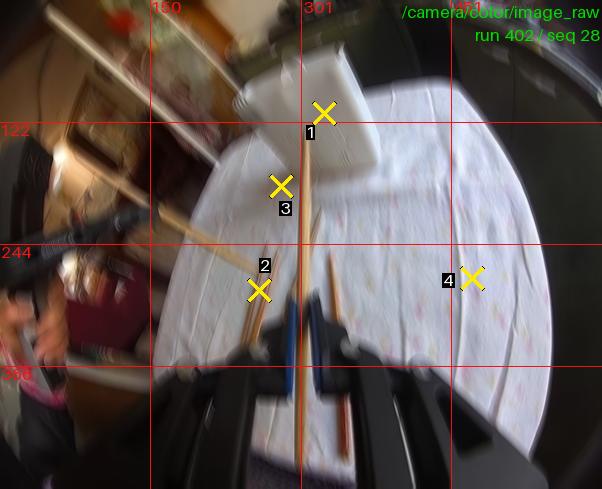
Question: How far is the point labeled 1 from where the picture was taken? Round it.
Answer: approximately 22 cm

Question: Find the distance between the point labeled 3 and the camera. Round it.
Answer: approximately 38 cm

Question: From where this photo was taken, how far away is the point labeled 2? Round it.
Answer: approximately 30 cm

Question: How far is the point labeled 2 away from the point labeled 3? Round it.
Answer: approximately 18 cm

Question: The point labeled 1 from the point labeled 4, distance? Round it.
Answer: approximately 23 cm

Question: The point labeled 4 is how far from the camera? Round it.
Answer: approximately 17 cm

